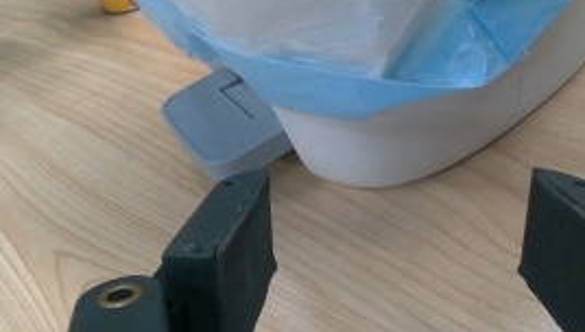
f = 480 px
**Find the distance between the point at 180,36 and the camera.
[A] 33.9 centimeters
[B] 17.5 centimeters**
[B]

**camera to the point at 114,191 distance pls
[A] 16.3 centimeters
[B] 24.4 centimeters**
[B]

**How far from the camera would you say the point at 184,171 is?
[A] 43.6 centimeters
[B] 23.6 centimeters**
[B]

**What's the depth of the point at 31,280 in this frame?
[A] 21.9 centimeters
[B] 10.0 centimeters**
[A]

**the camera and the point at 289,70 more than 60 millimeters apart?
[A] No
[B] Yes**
[B]

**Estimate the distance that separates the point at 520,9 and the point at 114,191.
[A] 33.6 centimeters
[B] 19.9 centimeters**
[B]

